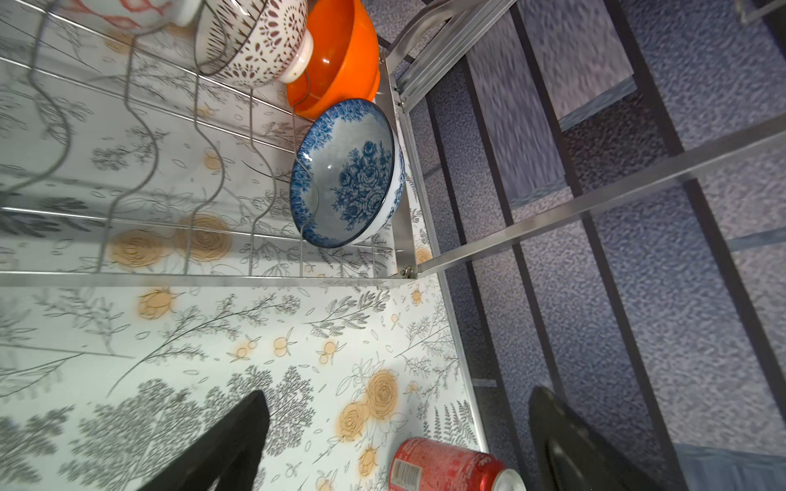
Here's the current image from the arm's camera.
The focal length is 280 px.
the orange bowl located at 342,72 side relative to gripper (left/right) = Left
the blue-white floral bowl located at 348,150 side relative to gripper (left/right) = Left
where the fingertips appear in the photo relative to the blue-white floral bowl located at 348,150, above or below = Below
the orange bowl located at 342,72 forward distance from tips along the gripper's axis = 20.4 centimeters
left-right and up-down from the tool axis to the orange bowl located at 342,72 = Left 4.8 centimeters and up 10.7 centimeters
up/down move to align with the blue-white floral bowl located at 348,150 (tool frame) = Up 4.6 centimeters
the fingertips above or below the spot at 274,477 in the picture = Above
